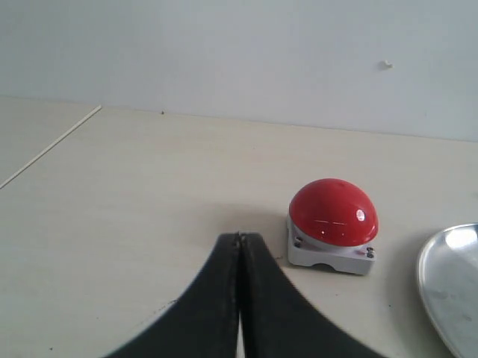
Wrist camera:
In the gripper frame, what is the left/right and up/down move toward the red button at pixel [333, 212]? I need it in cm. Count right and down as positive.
(9, 10)

